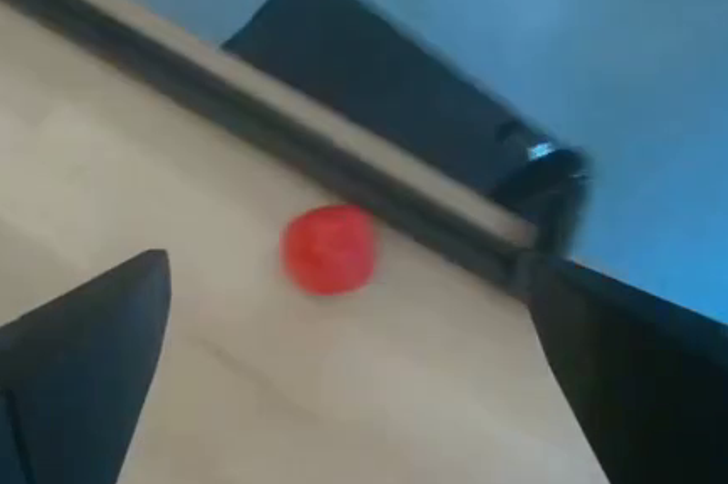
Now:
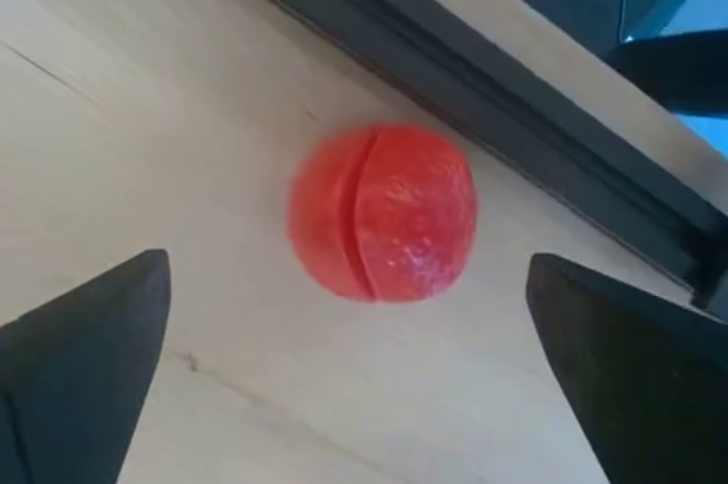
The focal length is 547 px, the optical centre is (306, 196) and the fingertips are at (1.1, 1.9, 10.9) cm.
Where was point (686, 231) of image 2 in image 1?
[496, 256]
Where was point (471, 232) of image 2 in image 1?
[374, 257]
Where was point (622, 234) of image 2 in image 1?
[463, 259]
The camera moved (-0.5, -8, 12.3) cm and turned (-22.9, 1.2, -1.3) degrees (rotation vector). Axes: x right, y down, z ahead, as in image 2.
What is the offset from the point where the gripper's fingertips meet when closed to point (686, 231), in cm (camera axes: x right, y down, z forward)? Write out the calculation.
In image 1: (496, 256)
Lens distortion: small
Without the rotation = (496, 256) rotated by (22.9, -1.2, 1.3) degrees = (491, 37)
Shift in x = 491 − 686 = -195 px
Pixels from centre = 491 − 306 = 185 px
Depth = (focal length × move right − pixels from centre × move ahead) / shift = (547 × (-0.5) − 185 × 12.3) / (-195) = (-273.5 − 2275.5) / (-195) = -2549 / (-195) = 13.1 cm
Right of the camera = (x − centre x) × depth / focal length = (686 − 306) × 13.1 / 547 = 9.1 cm
Down from the camera = (y − centre y) × depth / focal length = (231 − 196) × 13.1 / 547 = 0.8 cm
Offset = (right, down, depth) − fingertips = (9.1, 0.8, 13.1) − (1.1, 1.9, 10.9) = (8.0, -1.1, 2.2) cm
Between the fingers? no
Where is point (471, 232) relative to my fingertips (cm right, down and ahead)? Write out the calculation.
In image 1: (374, 257)
Lens distortion: small
Without the rotation = (374, 257) rotated by (22.9, -1.2, 1.3) degrees = (366, 35)
Shift in y = 35 − 232 = -197 px
Pixels from centre = 35 − 196 = -161 px
Depth = (focal length × move down − pixels from centre × move ahead) / shift = (547 × (-8) − (-161) × 12.3) / (-197) = (-4376 − (-1980.3)) / (-197) = -2395.7 / (-197) = 12.2 cm
Right of the camera = (x − centre x) × depth / focal length = (471 − 306) × 12.2 / 547 = 3.7 cm
Down from the camera = (y − centre y) × depth / focal length = (232 − 196) × 12.2 / 547 = 0.8 cm
Offset = (right, down, depth) − fingertips = (3.7, 0.8, 12.2) − (1.1, 1.9, 10.9) = (2.6, -1.1, 1.3) cm
Between the fingers? no
